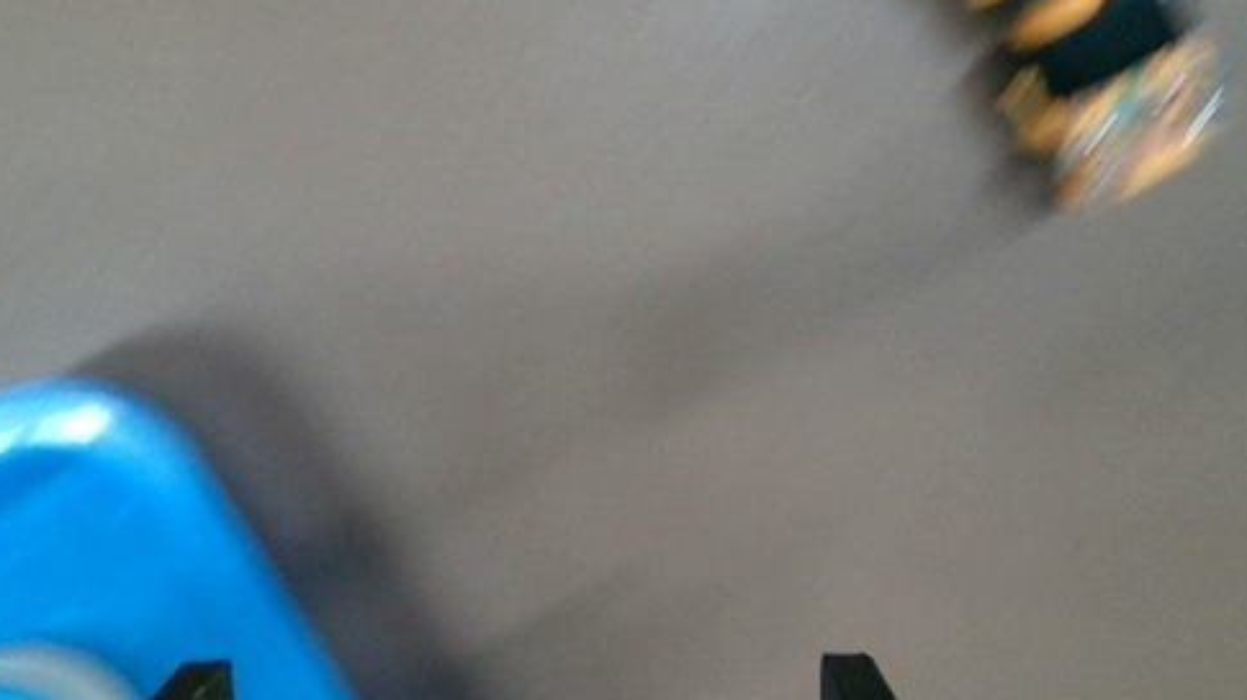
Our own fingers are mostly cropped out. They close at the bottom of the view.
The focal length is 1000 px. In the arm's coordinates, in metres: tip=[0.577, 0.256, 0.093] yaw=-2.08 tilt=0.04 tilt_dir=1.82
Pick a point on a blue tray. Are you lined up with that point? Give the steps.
Blue tray: at (57, 515)
Going straight down, the gripper lands at: (557, 488)
Gap right in the picture ≈ -0.132 m
Gap up in the picture ≈ -0.006 m
Picture right, in the arm's axes = (cos(yaw), sin(yaw)) = (cos(-2.08), sin(-2.08)) = (-0.487, -0.873)
Picture up, in the arm's axes = (-sin(yaw), cos(yaw)) = (0.873, -0.487)
Move = gap right × picture right + gap up × picture up = -0.132 × (-0.487, -0.873) + (-0.006) × (0.873, -0.487) = (0.059, 0.118) m
Target = tip + move = (0.577, 0.256) + (0.059, 0.118) = (0.636, 0.374) m
Length of the move = √(0.059² + 0.118²) = 0.132 m
Lined up (within 0.02 m)? 0.132 ≥ 0.02, so no
